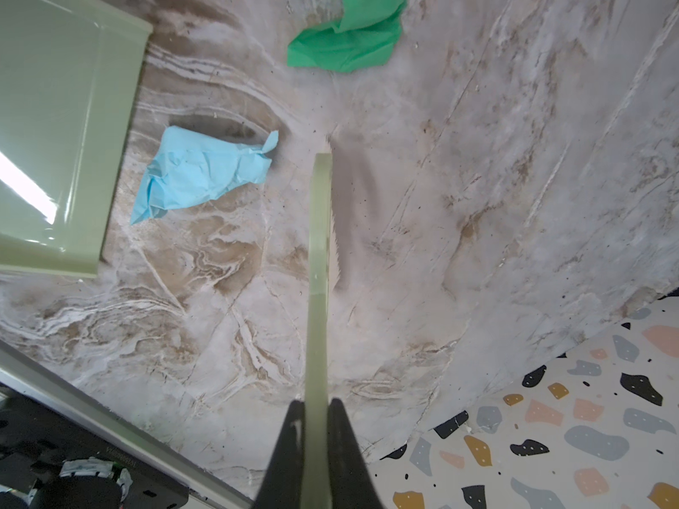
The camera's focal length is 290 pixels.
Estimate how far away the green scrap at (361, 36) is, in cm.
15.8
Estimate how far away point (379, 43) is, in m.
0.15
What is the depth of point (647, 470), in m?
0.34
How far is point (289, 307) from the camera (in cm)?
23.2
